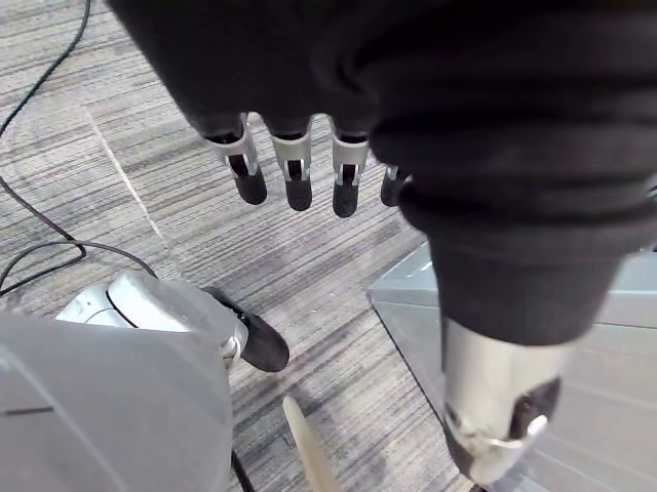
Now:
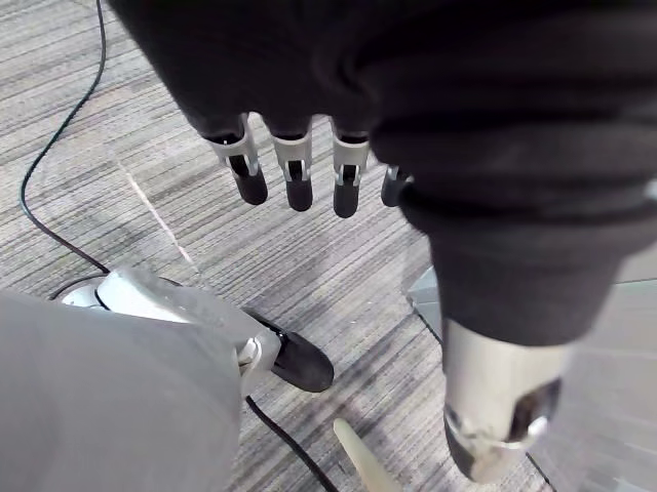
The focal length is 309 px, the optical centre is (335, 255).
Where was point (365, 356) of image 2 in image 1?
[321, 343]
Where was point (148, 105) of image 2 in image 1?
[130, 70]
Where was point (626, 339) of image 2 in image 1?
hidden
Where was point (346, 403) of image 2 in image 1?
[297, 383]
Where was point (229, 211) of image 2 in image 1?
[204, 191]
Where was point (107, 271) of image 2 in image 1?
[72, 239]
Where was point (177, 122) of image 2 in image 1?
[158, 92]
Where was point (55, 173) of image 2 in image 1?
[28, 131]
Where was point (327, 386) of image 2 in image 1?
[282, 368]
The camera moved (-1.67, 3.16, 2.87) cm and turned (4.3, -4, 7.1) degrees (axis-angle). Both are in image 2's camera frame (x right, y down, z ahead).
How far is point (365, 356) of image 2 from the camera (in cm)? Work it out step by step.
In image 1: (321, 343)
Lens distortion: small
Corrected for the turn = (321, 343) rotated by (-4.3, 4, -7.1) degrees = (355, 368)
Disparity in y = 368 − 356 = 12 px
Pixels from centre = 368 − 255 = 113 px
Depth = (focal length × move down − pixels from centre × move ahead) ÷ disparity = (309 × 3.16 − 113 × 2.87) ÷ 12 = (976.44 − 324.31) ÷ 12 = 652.13 ÷ 12 = 54.3 cm
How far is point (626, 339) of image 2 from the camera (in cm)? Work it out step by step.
In image 1: hidden, so can't triangulate
Depth ≈ 24.6 cm
